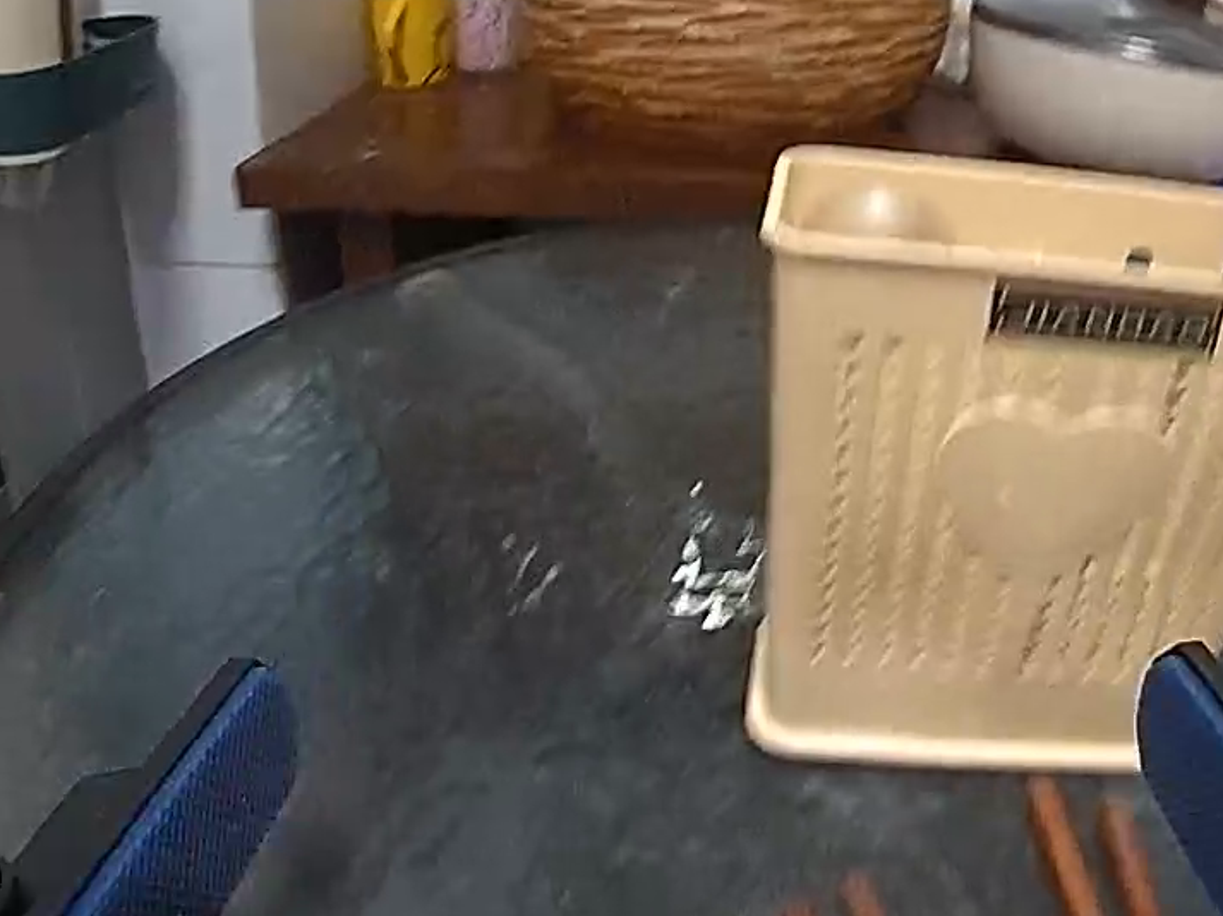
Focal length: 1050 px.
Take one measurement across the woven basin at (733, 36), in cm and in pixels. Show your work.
Physical size ≈ 34.4 cm
Opposite edges: (526, 35), (939, 55)
Apparent size = √((939 − 526)² + (55 − 35)²) = 413 px
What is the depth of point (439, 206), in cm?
79.0
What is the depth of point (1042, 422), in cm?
22.8
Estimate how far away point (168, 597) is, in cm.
33.0
